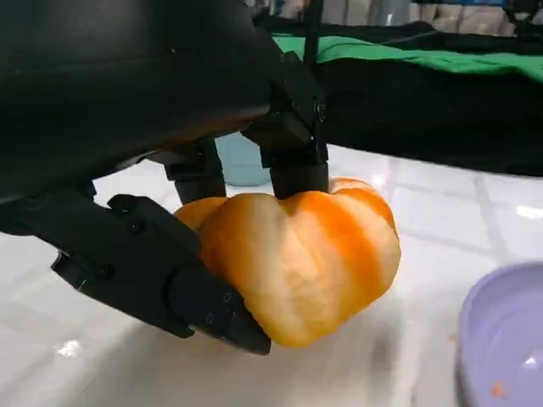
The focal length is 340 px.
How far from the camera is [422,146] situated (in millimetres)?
546

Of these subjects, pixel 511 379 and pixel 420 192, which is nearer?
pixel 511 379

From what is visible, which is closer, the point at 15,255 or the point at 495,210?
the point at 15,255

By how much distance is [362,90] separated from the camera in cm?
53.4

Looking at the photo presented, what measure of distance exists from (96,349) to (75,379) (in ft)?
0.049

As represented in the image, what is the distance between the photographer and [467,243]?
0.249m

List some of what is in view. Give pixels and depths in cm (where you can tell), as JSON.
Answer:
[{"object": "green cloth", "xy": [424, 52]}, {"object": "black drape", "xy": [442, 109], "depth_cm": 52.5}]

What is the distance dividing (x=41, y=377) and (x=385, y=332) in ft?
0.518

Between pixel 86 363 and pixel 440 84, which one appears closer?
pixel 86 363

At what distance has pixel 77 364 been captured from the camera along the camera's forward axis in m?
0.145

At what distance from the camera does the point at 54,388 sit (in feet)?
0.442

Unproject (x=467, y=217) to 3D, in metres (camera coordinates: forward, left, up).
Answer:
(0.285, -0.164, -0.011)

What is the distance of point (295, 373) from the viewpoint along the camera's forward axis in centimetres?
14.7

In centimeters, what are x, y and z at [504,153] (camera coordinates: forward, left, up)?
(52.8, -36.4, 8.3)

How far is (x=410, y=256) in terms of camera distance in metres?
0.230

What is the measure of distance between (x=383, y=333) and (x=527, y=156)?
509mm

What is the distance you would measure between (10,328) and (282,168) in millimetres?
152

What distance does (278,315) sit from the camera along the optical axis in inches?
4.12
